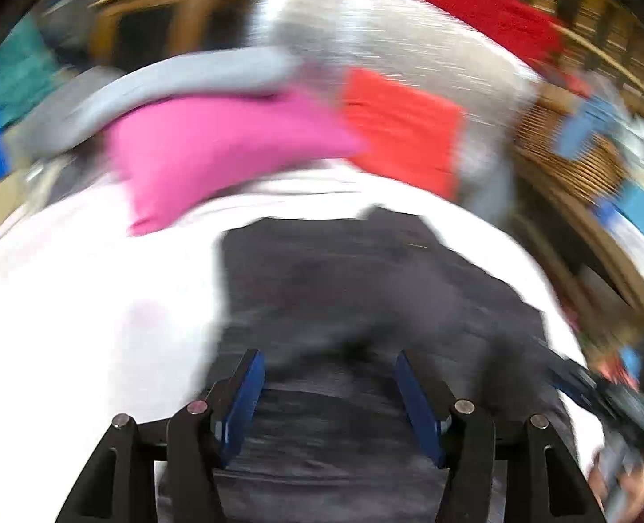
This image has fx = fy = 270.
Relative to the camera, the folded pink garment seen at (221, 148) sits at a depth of three hundred seventeen millimetres.
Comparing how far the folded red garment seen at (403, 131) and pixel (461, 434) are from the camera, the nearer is pixel (461, 434).
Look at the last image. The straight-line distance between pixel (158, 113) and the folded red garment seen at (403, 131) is six hundred sixty-nine millimetres.
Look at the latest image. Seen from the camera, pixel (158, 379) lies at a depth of one hundred eighty-eight millimetres.
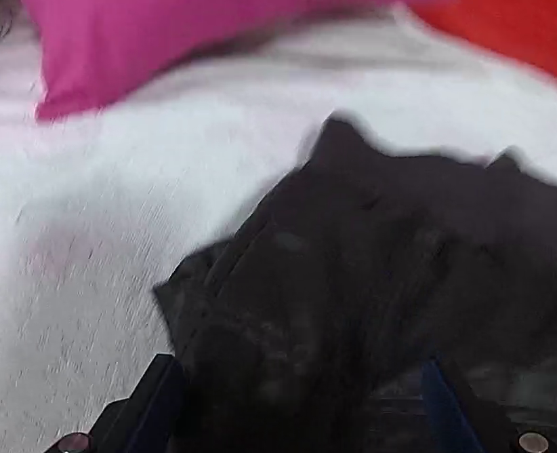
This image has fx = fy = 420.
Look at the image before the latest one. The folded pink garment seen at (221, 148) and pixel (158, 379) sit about two hundred seventy-eight millimetres from each other.
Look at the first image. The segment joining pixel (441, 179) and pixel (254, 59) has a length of six hundred fifty-one millimetres.
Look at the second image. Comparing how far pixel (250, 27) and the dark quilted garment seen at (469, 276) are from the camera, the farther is pixel (250, 27).
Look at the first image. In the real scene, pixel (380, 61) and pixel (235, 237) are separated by seven hundred ninety-eight millimetres, point to point.
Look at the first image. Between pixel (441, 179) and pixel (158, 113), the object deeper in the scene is pixel (441, 179).
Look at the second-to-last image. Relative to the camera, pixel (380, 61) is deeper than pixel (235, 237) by three hundred ninety-three millimetres.
